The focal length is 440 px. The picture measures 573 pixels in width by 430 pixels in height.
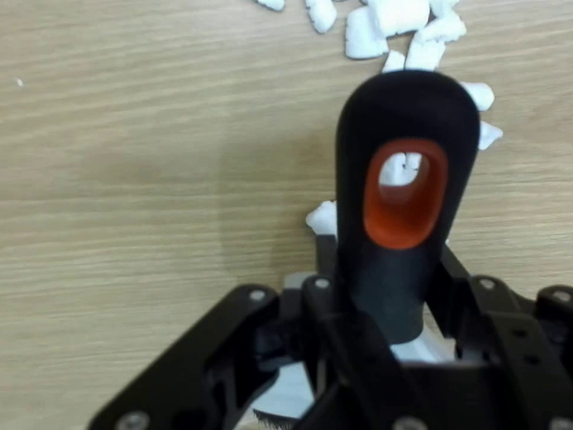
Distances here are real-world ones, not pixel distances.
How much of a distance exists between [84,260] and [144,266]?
42 mm

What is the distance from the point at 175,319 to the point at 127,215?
8.6cm

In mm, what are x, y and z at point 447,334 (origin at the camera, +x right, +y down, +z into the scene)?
(52, 38, 139)

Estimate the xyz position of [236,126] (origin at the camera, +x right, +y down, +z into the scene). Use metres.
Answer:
(-0.032, -0.056, 0.280)

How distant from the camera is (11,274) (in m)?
0.318

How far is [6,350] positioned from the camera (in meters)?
0.341

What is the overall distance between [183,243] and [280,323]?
0.203 metres

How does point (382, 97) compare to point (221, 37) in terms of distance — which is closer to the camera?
point (382, 97)

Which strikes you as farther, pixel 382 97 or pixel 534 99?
pixel 534 99

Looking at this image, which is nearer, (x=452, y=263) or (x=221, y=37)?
(x=452, y=263)

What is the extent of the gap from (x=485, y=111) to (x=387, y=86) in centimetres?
20.0

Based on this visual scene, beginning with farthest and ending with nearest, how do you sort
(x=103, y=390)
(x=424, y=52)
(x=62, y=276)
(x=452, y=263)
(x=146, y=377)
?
(x=103, y=390)
(x=62, y=276)
(x=424, y=52)
(x=452, y=263)
(x=146, y=377)

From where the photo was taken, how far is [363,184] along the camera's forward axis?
119 mm

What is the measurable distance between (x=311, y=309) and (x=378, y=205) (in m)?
0.037

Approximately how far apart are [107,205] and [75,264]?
0.052 m

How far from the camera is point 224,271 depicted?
1.031 ft

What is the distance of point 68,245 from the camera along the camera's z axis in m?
0.309

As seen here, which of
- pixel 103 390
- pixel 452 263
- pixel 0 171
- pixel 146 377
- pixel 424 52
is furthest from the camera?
pixel 103 390

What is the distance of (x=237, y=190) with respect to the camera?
294 millimetres

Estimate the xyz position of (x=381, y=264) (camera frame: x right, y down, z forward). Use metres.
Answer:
(0.029, 0.015, 0.133)

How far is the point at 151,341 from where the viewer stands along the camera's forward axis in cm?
33.6

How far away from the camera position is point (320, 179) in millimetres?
290

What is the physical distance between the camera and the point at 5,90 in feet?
0.899
